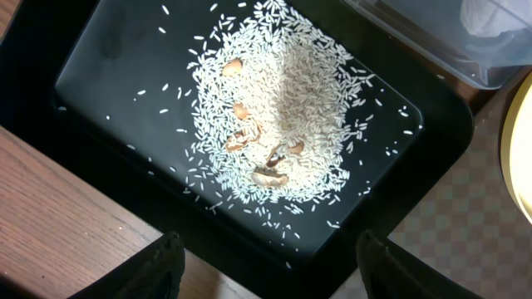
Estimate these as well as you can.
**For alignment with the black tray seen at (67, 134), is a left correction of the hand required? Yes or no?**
yes

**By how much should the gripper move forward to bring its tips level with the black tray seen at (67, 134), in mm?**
115 millimetres

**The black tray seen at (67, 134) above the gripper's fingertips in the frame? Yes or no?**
yes

